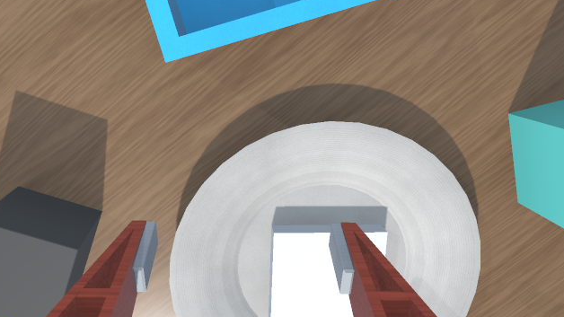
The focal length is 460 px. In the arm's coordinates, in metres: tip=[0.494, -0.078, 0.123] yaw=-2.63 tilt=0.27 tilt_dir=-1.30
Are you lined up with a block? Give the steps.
Block: pixel (25, 257)
Where the gripper would land: (228, 128)
Offset right in the image ~ -0.090 m
Offset up in the image ~ -0.047 m
Image right, in the arm's axes = (cos(yaw), sin(yaw)) = (cos(-2.63), sin(-2.63)) = (-0.872, -0.490)
Image up, in the arm's axes = (-sin(yaw), cos(yaw)) = (0.490, -0.872)
Move = offset right * image right + offset up * image up = -0.090 * (-0.872, -0.490) + (-0.047) * (0.490, -0.872) = (0.055, 0.085) m
Target = tip + move = (0.494, -0.078) + (0.055, 0.085) = (0.549, 0.007) m
Length of the move = sqrt(0.055**2 + 0.085**2) = 0.101 m
Lined up (within 0.02 m)? 0.101 >= 0.02, so no
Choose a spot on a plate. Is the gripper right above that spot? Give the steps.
Plate: pixel (318, 194)
Where the gripper would land: (228, 128)
Offset right in the image ~ 0.048 m
Offset up in the image ~ -0.035 m
Image right, in the arm's axes = (cos(yaw), sin(yaw)) = (cos(-2.63), sin(-2.63)) = (-0.872, -0.490)
Image up, in the arm's axes = (-sin(yaw), cos(yaw)) = (0.490, -0.872)
Move = offset right * image right + offset up * image up = 0.048 * (-0.872, -0.490) + (-0.035) * (0.490, -0.872) = (-0.059, 0.007) m
Target = tip + move = (0.494, -0.078) + (-0.059, 0.007) = (0.435, -0.071) m
Length of the move = sqrt((-0.059)**2 + 0.007**2) = 0.059 m
Lined up (within 0.02 m)? 0.059 >= 0.02, so no
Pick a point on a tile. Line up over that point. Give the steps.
Tile: pixel (309, 281)
Where the gripper would land: (228, 128)
Offset right in the image ~ 0.042 m
Offset up in the image ~ -0.080 m
Image right, in the arm's axes = (cos(yaw), sin(yaw)) = (cos(-2.63), sin(-2.63)) = (-0.872, -0.490)
Image up, in the arm's axes = (-sin(yaw), cos(yaw)) = (0.490, -0.872)
Move = offset right * image right + offset up * image up = 0.042 * (-0.872, -0.490) + (-0.080) * (0.490, -0.872) = (-0.076, 0.049) m
Target = tip + move = (0.494, -0.078) + (-0.076, 0.049) = (0.418, -0.029) m
Length of the move = sqrt((-0.076)**2 + 0.049**2) = 0.090 m
Lined up before the move (within 0.02 m)? 0.090 >= 0.02, so no
